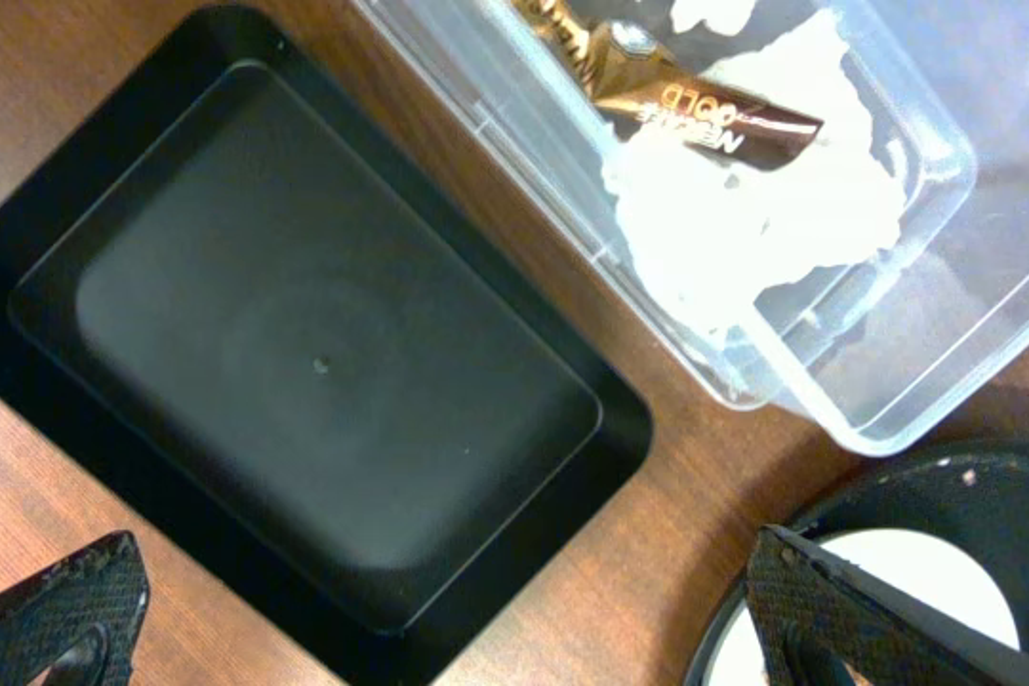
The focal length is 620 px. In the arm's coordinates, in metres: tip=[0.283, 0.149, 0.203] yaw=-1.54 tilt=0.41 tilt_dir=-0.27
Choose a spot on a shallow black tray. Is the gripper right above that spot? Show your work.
Shallow black tray: at (227, 302)
Where the gripper would land: (395, 383)
Error right in the picture ~ -0.079 m
Error up in the picture ~ 0.039 m
Picture right, in the arm's axes = (cos(yaw), sin(yaw)) = (cos(-1.54), sin(-1.54)) = (0.031, -1.000)
Picture up, in the arm's axes = (-sin(yaw), cos(yaw)) = (1.000, 0.031)
Move = error right * picture right + error up * picture up = -0.079 * (0.031, -1.000) + 0.039 * (1.000, 0.031) = (0.037, 0.080) m
Goal = tip + move = (0.283, 0.149) + (0.037, 0.080) = (0.320, 0.229) m
Distance to move = sqrt(0.037**2 + 0.080**2) = 0.088 m
Lined up (within 0.02 m)? 0.088 >= 0.02, so no
